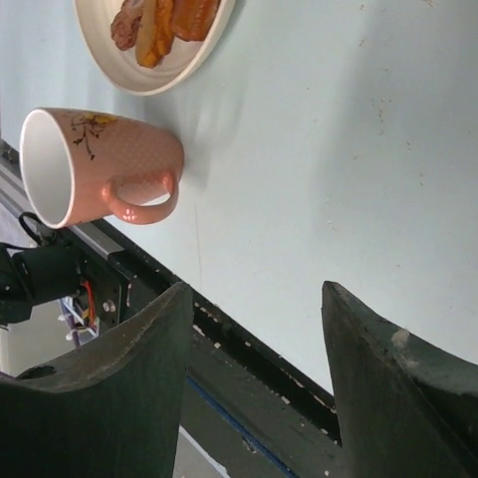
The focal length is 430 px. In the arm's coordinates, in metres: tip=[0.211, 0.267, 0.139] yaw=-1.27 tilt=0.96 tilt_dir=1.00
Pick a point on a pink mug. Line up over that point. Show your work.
Pink mug: at (97, 164)
Going straight down, the gripper lands at: (409, 238)
Error right in the picture ≈ -0.173 m
Error up in the picture ≈ 0.038 m
Picture right, in the arm's axes = (cos(yaw), sin(yaw)) = (cos(-1.27), sin(-1.27)) = (0.296, -0.955)
Picture up, in the arm's axes = (-sin(yaw), cos(yaw)) = (0.955, 0.296)
Move = error right × picture right + error up × picture up = -0.173 × (0.296, -0.955) + 0.038 × (0.955, 0.296) = (-0.015, 0.176) m
New position = tip + move = (0.211, 0.267) + (-0.015, 0.176) = (0.196, 0.443) m
Distance to move = √((-0.015)² + 0.176²) = 0.177 m
Lined up to begin with (within 0.02 m)? 0.177 ≥ 0.02, so no
